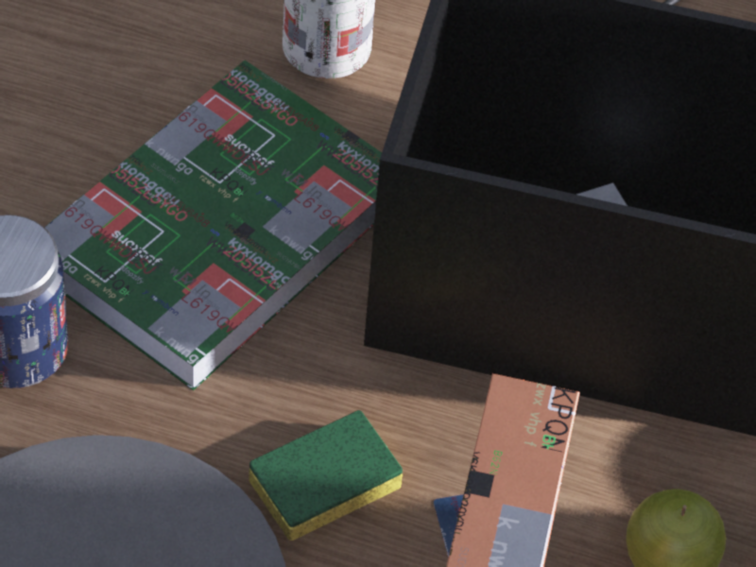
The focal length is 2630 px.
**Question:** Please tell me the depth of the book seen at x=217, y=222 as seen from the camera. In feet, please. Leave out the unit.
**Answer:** 6.6

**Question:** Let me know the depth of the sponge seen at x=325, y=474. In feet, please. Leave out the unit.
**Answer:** 6.2

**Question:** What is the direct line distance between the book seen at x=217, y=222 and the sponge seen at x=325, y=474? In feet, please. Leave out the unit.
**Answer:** 0.8

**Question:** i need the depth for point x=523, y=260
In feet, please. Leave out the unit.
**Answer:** 6.1

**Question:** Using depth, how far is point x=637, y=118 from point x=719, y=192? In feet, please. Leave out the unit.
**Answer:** 0.3

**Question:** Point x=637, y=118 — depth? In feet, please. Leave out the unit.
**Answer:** 6.5

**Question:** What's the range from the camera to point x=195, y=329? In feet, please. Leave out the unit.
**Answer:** 6.4

